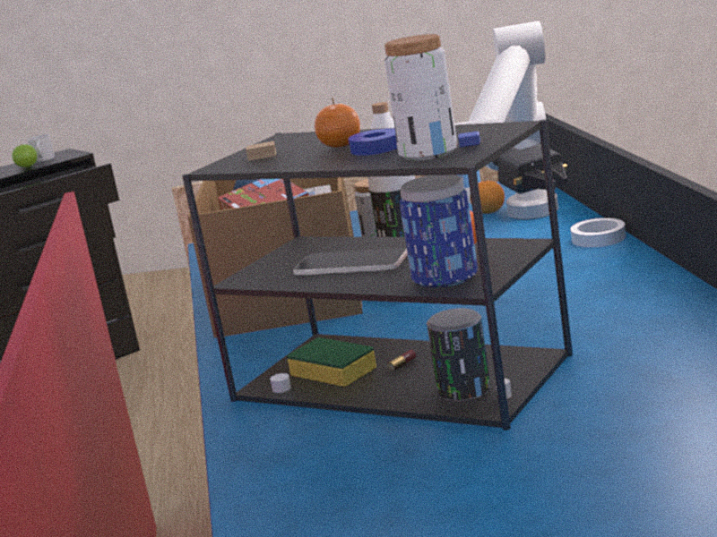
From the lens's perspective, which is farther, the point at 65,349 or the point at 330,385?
the point at 65,349

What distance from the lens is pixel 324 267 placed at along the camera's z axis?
1.606m

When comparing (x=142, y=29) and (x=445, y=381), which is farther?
(x=142, y=29)

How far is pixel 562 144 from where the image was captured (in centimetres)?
241.2

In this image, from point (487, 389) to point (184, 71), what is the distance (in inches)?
130.24

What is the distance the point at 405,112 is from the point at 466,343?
1.047ft

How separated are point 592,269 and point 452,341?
558 millimetres

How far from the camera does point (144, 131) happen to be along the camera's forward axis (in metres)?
4.684

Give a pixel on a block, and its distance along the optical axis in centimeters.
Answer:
(469, 139), 145.2 centimeters

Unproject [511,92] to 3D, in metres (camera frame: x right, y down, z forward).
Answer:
(0.280, -0.323, 2.078)

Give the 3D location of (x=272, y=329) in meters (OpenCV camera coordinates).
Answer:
(-0.148, 0.105, 1.943)

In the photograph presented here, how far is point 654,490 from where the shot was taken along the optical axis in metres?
1.257

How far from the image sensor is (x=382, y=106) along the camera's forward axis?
2070 mm

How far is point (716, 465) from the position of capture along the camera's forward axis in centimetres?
128.4

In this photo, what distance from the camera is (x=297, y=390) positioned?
165.5 centimetres

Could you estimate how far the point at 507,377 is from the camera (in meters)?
1.580

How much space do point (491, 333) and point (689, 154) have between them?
3231mm

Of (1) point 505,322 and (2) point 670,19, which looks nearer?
(1) point 505,322

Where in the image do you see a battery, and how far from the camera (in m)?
(401, 360), 1.671 m
